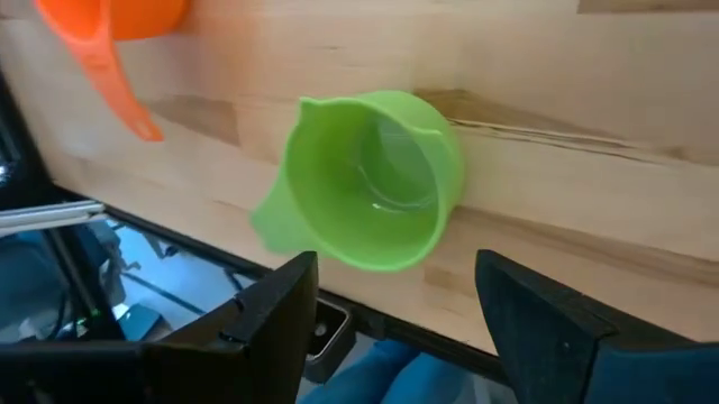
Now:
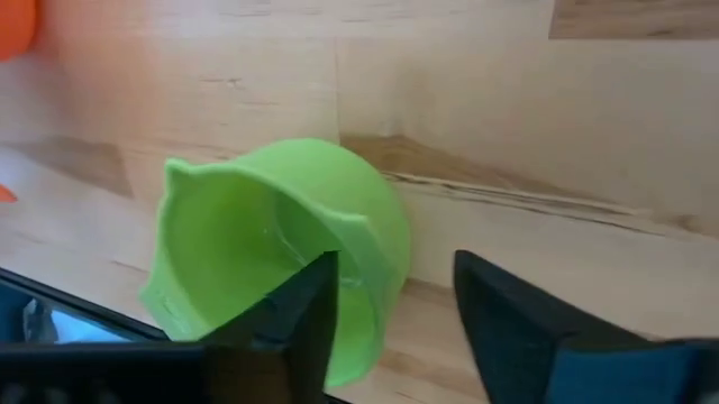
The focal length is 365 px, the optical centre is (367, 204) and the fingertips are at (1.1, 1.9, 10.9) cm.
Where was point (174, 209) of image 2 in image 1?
[297, 136]
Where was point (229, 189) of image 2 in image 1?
[333, 125]
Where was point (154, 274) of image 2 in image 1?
[271, 193]
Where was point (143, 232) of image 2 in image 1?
[244, 175]
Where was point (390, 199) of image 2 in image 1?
[453, 137]
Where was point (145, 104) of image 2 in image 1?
[260, 68]
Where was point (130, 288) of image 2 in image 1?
[228, 224]
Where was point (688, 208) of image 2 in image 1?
[680, 140]
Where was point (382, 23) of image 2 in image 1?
[455, 4]
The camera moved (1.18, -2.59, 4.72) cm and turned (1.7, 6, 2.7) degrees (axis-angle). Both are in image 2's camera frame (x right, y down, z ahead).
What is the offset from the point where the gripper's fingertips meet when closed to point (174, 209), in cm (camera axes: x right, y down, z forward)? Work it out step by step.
Same point in image 1: (297, 136)
Lens distortion: small
Without the rotation = (297, 136) rotated by (-1.7, -6, -2.7) degrees = (254, 150)
Shift in x = 254 - 174 = 80 px
Pixels from centre = 254 - 367 = -113 px
Depth = (focal length * move right - pixels from centre * move ahead) / shift = (365 * 1.18 - (-113) * 4.72) / 80 = (430.7 - (-533.36)) / 80 = 964.06 / 80 = 12.1 cm
Right of the camera = (x - centre x) * depth / focal length = (174 - 367) * 12.1 / 365 = -6.4 cm
Down from the camera = (y - centre y) * depth / focal length = (209 - 204) * 12.1 / 365 = 0.2 cm
From the fingertips = (right, down, depth) - fingertips = (-6.4, 0.2, 12.1) - (1.1, 1.9, 10.9) = (-7.5, -1.7, 1.2) cm
Would closing now pinch that exact spot? no
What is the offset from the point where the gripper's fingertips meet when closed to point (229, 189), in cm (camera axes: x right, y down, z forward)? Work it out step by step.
Same point in image 1: (333, 125)
Lens distortion: small
Without the rotation = (333, 125) rotated by (-1.7, -6, -2.7) degrees = (291, 138)
Shift in x = 291 - 229 = 62 px
Pixels from centre = 291 - 367 = -76 px
Depth = (focal length * move right - pixels from centre * move ahead) / shift = (365 * 1.18 - (-76) * 4.72) / 62 = (430.7 - (-358.72)) / 62 = 789.42 / 62 = 12.7 cm
Right of the camera = (x - centre x) * depth / focal length = (229 - 367) * 12.7 / 365 = -4.8 cm
Down from the camera = (y - centre y) * depth / focal length = (189 - 204) * 12.7 / 365 = -0.5 cm
From the fingertips = (right, down, depth) - fingertips = (-4.8, -0.5, 12.7) - (1.1, 1.9, 10.9) = (-5.9, -2.4, 1.8) cm
Would closing now pinch that exact spot? no
